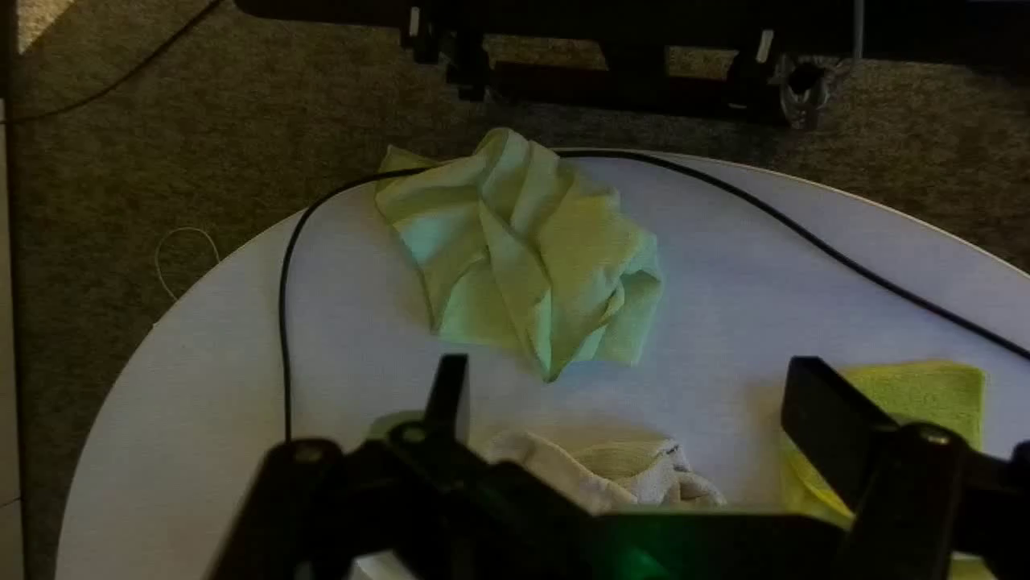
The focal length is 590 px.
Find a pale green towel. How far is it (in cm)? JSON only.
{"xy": [537, 264], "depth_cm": 53.1}
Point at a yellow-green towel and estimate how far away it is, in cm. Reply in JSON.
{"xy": [924, 391], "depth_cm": 47.3}
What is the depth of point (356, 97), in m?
1.32
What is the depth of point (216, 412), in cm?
67.8
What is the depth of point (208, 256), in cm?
148.0
